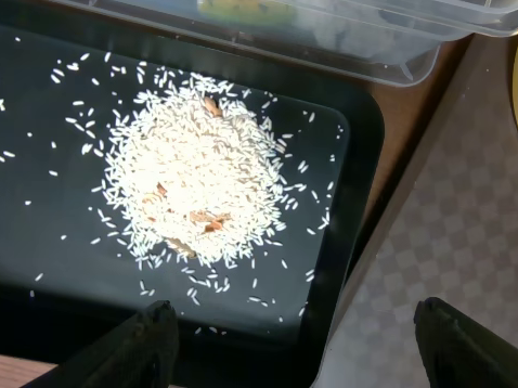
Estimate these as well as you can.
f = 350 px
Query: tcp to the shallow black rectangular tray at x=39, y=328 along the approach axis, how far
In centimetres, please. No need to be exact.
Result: 9 cm.
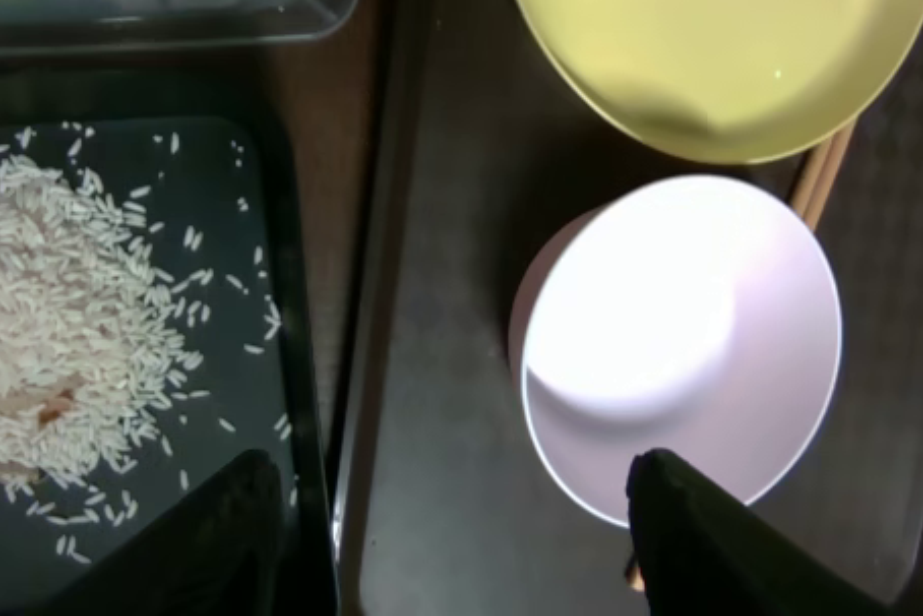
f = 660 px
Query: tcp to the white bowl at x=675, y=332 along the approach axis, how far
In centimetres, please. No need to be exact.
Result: 16 cm.
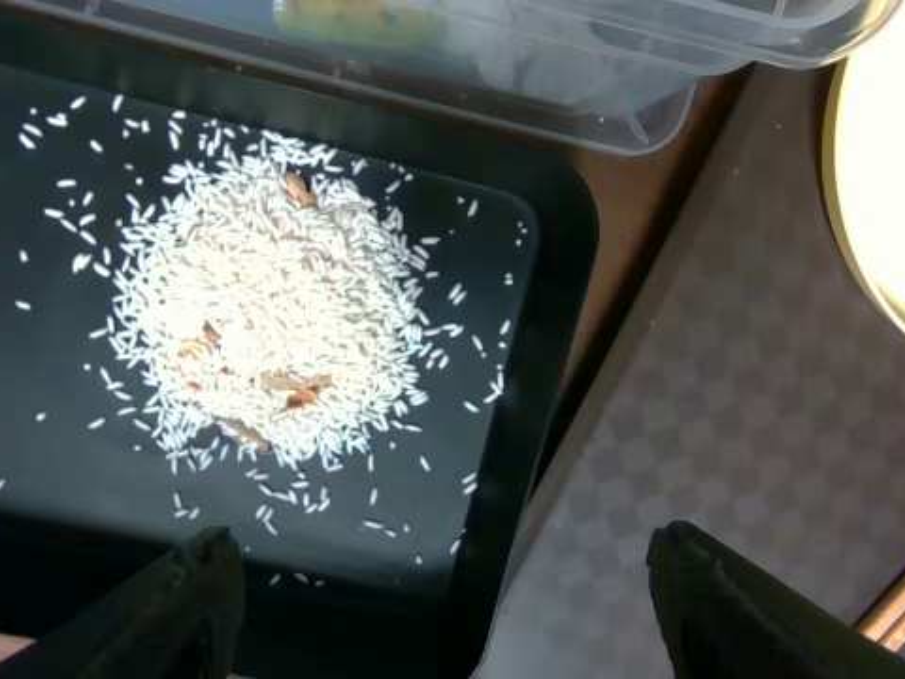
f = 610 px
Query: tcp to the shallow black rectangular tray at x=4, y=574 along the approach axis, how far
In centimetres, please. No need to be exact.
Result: 9 cm.
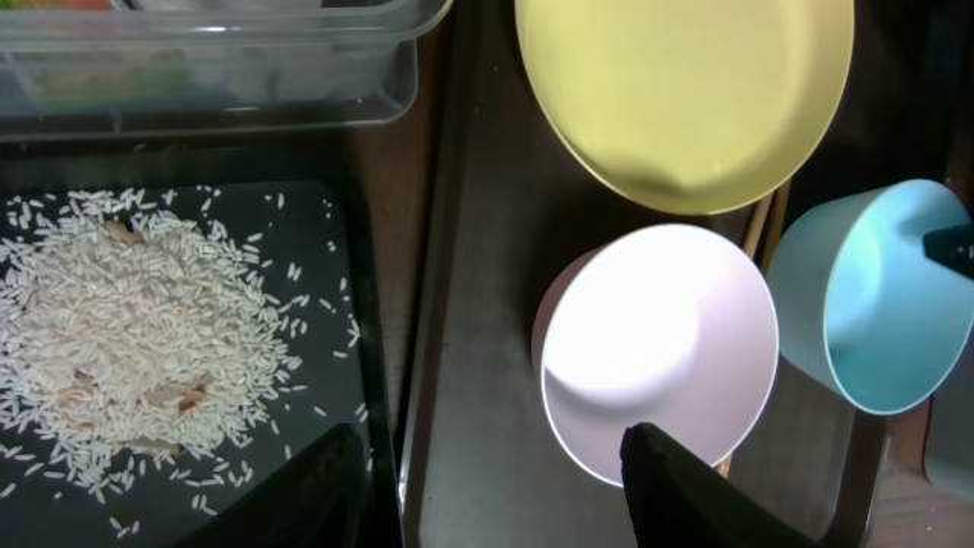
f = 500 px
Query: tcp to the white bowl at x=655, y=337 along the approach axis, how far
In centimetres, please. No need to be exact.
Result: 16 cm.
